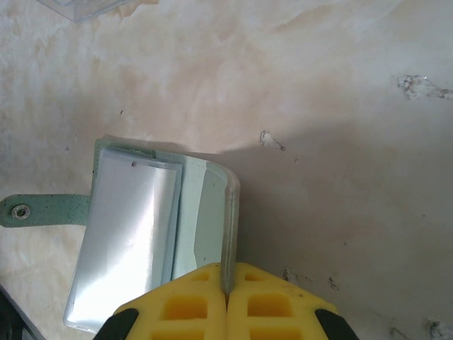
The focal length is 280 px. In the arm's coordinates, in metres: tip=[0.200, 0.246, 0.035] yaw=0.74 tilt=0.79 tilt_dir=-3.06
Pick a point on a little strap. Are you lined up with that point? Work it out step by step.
Little strap: at (42, 210)
Where the gripper would land if lowered vertically: (266, 259)
Error right in the image ~ -0.139 m
Error up in the image ~ 0.012 m
Image right, in the arm's axes = (cos(yaw), sin(yaw)) = (cos(0.74), sin(0.74)) = (0.738, 0.674)
Image up, in the arm's axes = (-sin(yaw), cos(yaw)) = (-0.674, 0.738)
Move = error right * image right + error up * image up = -0.139 * (0.738, 0.674) + 0.012 * (-0.674, 0.738) = (-0.111, -0.085) m
Goal = tip + move = (0.200, 0.246) + (-0.111, -0.085) = (0.089, 0.161) m
Distance to move = sqrt((-0.111)**2 + (-0.085)**2) = 0.140 m
Lined up (within 0.02 m)? 0.140 >= 0.02, so no
